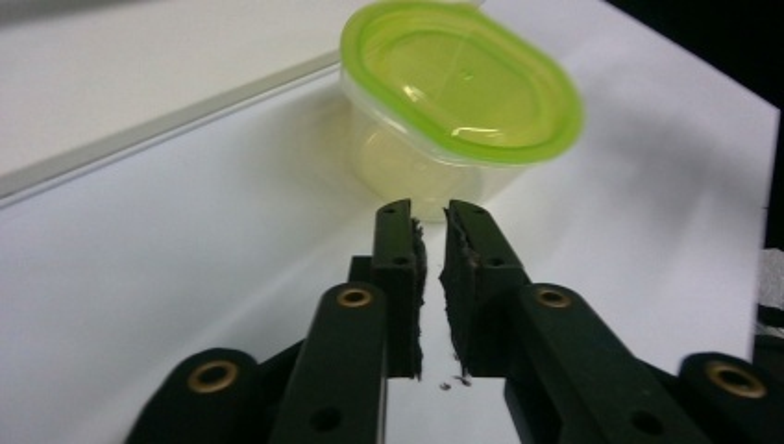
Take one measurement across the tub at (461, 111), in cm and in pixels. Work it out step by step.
Real size ≈ 10.0 cm
Edge pixels: (350, 149), (525, 41)
Size in the image = √((525 - 350)² + (149 - 41)²) = 206 px
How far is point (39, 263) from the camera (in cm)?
13.6
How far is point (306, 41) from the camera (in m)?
0.23
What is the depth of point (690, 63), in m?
0.41
